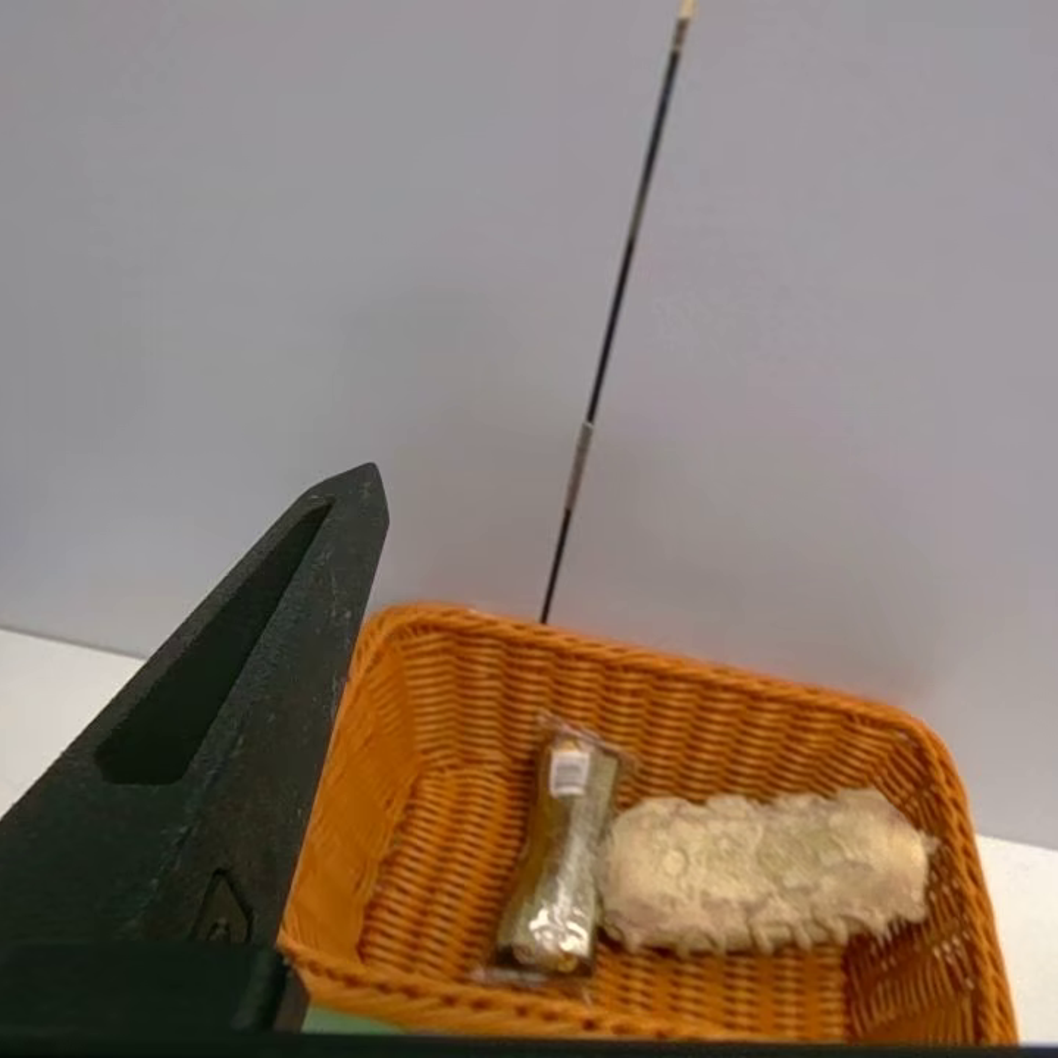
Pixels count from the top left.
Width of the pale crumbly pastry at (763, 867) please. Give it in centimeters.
6.5 cm.
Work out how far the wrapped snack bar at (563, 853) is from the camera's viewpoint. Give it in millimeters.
415 mm.
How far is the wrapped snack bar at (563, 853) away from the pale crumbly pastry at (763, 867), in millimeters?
88 mm.
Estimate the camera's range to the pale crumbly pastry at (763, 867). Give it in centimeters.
42.2 cm.
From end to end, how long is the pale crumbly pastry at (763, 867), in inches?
5.7 in.
